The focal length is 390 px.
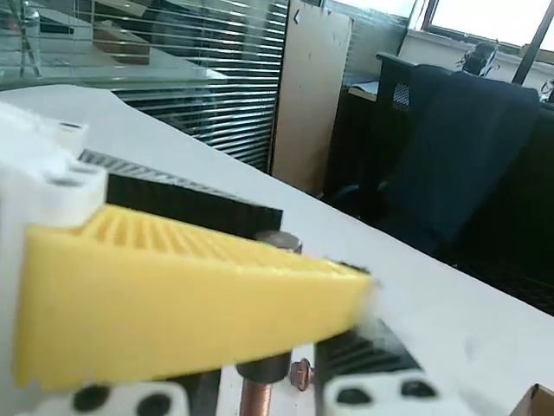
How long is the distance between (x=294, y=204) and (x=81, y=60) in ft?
2.060

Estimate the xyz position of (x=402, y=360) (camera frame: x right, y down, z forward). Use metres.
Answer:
(0.025, 0.033, 0.085)

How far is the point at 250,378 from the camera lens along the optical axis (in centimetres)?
12.9

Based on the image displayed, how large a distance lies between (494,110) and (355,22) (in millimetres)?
1414

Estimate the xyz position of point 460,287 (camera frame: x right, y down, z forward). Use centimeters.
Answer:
(18.4, 8.3, 41.2)

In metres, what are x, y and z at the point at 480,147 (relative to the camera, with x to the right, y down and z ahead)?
(0.226, -0.070, 0.455)

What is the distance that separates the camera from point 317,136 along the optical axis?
1602mm

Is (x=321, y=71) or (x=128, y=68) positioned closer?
(x=128, y=68)

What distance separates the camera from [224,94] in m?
1.120

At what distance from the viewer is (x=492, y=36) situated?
2.201 meters

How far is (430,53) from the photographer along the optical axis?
2259mm

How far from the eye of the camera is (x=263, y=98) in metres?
1.248

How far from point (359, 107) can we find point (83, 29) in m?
1.329

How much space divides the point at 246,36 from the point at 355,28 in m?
0.778

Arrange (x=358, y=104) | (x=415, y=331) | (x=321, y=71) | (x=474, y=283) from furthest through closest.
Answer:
(x=358, y=104), (x=321, y=71), (x=474, y=283), (x=415, y=331)

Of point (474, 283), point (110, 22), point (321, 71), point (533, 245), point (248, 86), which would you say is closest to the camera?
point (474, 283)

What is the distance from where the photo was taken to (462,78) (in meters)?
0.479

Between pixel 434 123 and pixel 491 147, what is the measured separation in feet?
0.231

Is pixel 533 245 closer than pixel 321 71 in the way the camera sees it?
Yes

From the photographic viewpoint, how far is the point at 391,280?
392 millimetres

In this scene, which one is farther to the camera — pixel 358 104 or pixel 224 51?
pixel 358 104

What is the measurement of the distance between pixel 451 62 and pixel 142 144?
6.990ft

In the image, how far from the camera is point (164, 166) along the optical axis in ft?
1.619
